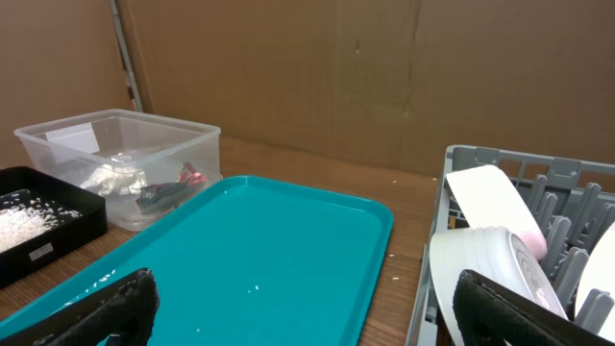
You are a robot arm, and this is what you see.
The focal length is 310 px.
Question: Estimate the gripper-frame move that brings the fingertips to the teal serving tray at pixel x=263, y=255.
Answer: 5.3 cm left, 18.4 cm down, 23.8 cm forward

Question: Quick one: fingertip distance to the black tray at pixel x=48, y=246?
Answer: around 41.8 cm

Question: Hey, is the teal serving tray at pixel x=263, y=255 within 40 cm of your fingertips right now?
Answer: yes

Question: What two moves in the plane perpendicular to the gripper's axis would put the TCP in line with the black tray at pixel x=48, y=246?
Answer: 31.0 cm left, 16.5 cm down

